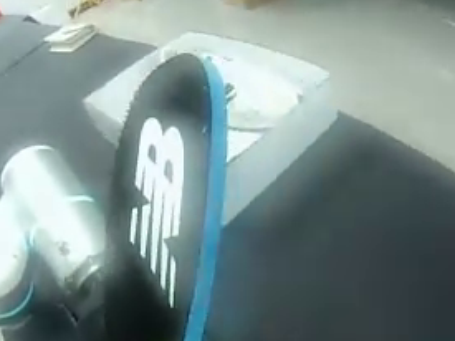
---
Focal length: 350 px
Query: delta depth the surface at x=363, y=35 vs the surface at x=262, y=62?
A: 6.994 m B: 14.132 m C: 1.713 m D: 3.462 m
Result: C: 1.713 m
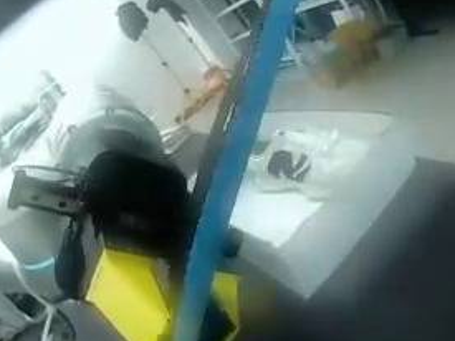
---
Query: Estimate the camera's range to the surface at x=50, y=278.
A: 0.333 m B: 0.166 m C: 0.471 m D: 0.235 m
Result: A: 0.333 m
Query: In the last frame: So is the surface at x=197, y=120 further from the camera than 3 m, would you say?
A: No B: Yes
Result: B: Yes
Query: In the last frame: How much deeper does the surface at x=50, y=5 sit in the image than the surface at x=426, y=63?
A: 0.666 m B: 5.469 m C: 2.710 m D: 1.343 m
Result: D: 1.343 m
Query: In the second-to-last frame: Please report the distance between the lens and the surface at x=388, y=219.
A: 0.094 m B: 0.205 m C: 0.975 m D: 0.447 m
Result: D: 0.447 m
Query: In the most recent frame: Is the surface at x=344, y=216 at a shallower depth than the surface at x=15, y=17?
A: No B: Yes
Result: B: Yes
